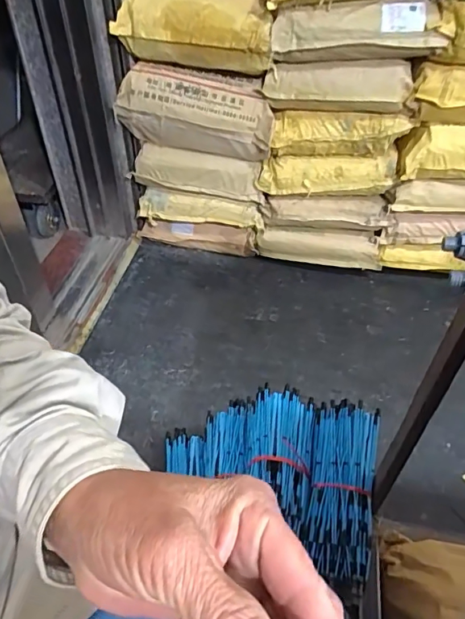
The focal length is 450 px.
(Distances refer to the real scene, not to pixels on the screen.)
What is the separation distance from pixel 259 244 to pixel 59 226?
2.516ft

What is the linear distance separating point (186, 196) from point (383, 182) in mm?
608

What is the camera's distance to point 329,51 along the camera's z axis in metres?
1.18

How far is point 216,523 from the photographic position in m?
0.18

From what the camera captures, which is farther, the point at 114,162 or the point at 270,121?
the point at 114,162

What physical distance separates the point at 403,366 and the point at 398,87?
778mm

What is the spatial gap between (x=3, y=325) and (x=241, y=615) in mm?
232

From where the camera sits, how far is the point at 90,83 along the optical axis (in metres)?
1.27

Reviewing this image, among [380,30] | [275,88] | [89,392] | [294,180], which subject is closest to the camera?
[89,392]

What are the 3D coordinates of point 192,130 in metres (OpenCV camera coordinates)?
(-0.115, -0.524, 1.328)

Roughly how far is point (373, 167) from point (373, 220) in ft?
0.54

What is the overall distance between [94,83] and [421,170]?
0.96 meters

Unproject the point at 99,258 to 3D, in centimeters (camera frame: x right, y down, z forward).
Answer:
(-46.1, -17.7, 157.9)

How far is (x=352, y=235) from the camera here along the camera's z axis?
4.828 feet

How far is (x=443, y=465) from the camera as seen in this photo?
3.539 feet

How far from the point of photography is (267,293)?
1.47 meters

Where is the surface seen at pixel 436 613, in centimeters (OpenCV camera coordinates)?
(31.8, 47.3, 70.7)

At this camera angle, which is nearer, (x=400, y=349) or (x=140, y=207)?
(x=400, y=349)

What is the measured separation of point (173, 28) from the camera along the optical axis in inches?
45.42

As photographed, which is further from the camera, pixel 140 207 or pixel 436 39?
pixel 140 207

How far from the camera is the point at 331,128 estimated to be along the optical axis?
1309 mm

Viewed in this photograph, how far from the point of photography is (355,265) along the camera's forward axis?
150.2 centimetres

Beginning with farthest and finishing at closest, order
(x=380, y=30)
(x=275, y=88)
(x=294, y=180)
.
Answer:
(x=294, y=180) > (x=275, y=88) > (x=380, y=30)
